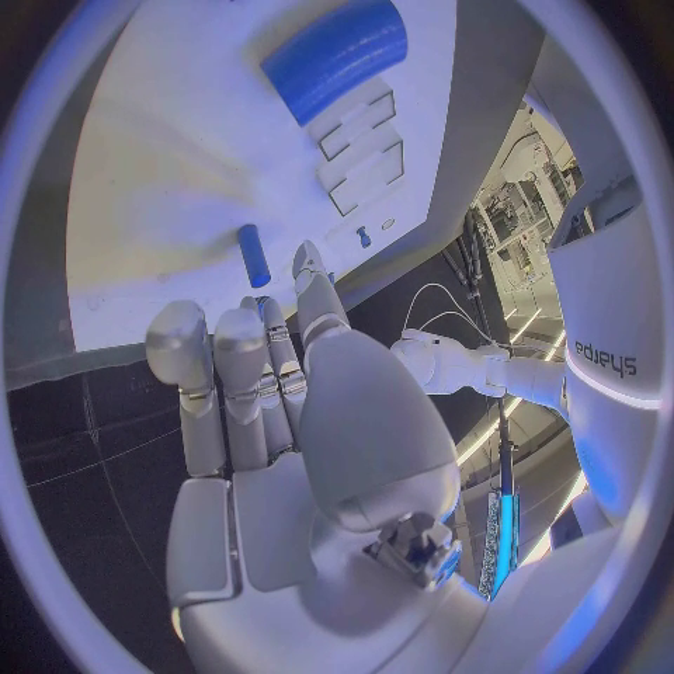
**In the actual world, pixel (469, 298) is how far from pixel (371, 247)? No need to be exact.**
Approx. 23 inches.

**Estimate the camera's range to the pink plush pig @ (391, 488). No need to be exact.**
No pink plush pig in this image.

